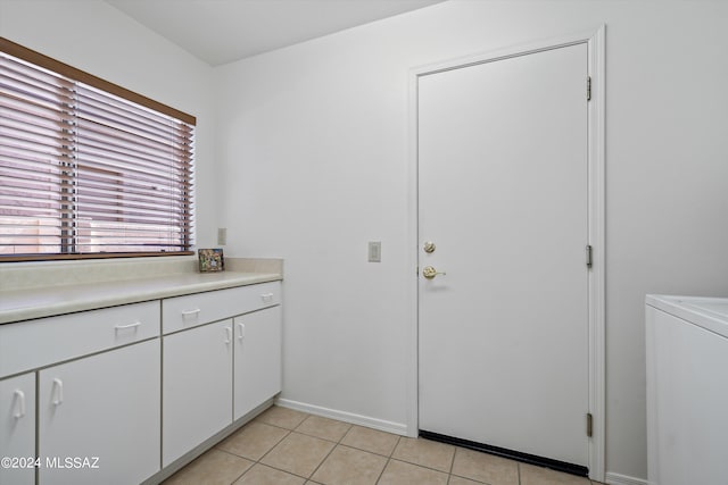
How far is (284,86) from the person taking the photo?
2193 mm

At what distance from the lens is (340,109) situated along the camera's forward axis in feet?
6.64

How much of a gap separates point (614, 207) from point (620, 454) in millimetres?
1123

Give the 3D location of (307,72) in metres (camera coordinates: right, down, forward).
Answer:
(-0.37, -1.12, 2.13)

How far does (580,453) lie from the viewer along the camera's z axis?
4.99 ft

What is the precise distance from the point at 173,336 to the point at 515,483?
5.53 ft

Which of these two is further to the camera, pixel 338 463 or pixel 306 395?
pixel 306 395

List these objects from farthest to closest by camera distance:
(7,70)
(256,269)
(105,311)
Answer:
(256,269)
(7,70)
(105,311)

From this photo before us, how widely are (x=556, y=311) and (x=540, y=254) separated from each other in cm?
28

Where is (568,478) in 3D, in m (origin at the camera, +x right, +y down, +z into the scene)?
(0.95, 1.10, 1.50)

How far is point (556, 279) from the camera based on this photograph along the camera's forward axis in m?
1.57

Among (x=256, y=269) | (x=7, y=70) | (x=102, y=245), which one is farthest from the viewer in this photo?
(x=256, y=269)

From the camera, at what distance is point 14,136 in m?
1.45

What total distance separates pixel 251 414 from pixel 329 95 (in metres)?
2.04

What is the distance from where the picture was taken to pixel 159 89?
2.08 metres

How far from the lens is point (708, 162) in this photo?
1.34m

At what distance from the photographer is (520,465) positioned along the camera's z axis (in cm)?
160

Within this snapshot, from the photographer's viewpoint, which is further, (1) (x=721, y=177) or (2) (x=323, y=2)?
(2) (x=323, y=2)

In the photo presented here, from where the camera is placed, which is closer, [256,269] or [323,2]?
[323,2]

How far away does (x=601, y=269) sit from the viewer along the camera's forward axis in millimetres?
1486

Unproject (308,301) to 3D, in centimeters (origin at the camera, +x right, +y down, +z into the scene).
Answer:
(-36, 39, 211)

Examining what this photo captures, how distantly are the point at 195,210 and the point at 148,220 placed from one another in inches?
12.7

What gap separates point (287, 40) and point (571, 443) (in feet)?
9.18
